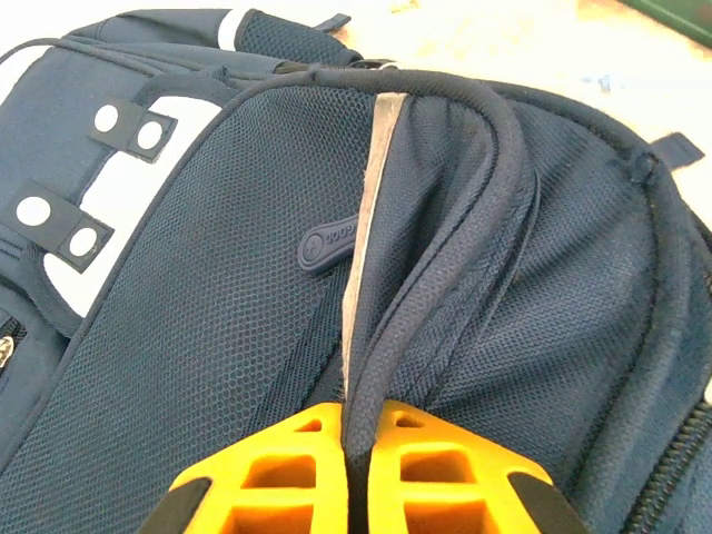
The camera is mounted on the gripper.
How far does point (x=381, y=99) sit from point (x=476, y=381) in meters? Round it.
0.07 metres.
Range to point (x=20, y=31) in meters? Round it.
0.37 metres.
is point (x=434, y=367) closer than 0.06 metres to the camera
No.
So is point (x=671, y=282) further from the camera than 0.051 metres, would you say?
Yes.
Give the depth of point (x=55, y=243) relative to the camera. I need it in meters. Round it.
0.20 metres.
